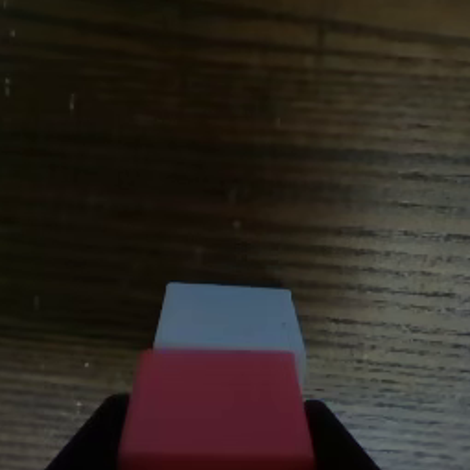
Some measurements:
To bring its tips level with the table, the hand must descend 3.5 centimeters.
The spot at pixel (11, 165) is 0.0 centimeters above the table.
